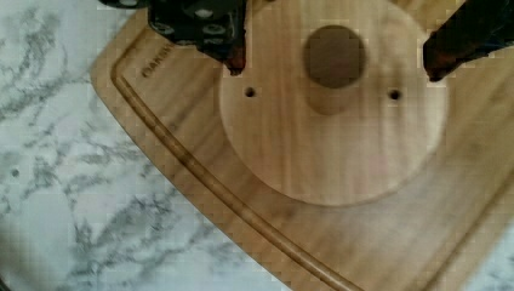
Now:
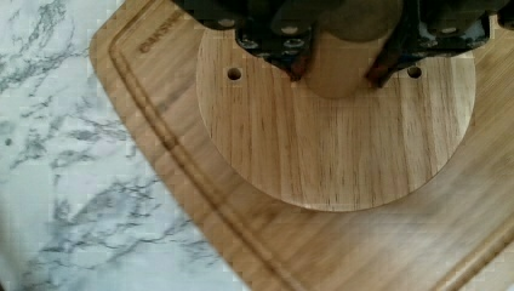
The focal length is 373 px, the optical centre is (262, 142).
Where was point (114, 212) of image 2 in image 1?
[137, 229]
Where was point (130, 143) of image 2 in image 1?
[143, 162]
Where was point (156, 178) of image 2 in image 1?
[175, 192]
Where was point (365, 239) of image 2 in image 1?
[373, 224]
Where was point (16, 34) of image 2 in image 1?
[5, 64]
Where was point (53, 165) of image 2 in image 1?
[67, 191]
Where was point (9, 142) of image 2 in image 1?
[15, 173]
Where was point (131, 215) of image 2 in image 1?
[154, 229]
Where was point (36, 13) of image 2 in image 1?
[24, 42]
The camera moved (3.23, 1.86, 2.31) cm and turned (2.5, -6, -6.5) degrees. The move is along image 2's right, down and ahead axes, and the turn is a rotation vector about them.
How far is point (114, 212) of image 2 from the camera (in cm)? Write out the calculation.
Same point in image 1: (137, 229)
Lens distortion: small
Corrected for the turn = (137, 229) rotated by (-2.5, 6, 6.5) degrees = (168, 231)
Parallax in x = 168 - 114 = 54 px
Pixels from centre = 168 - 262 = -94 px
Depth = (focal length * move right - pixels from centre * move ahead) / parallax = (373 * 3.23 - (-94) * 2.31) / 54 = (1204.79 - (-217.14)) / 54 = 1421.93 / 54 = 26.3 cm
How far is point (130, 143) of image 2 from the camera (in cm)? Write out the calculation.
Same point in image 1: (143, 162)
Lens distortion: small
Corrected for the turn = (143, 162) rotated by (-2.5, 6, 6.5) degrees = (182, 166)
Parallax in x = 182 - 130 = 52 px
Pixels from centre = 182 - 262 = -80 px
Depth = (focal length * move right - pixels from centre * move ahead) / parallax = (373 * 3.23 - (-80) * 2.31) / 52 = (1204.79 - (-184.8)) / 52 = 1389.59 / 52 = 26.7 cm
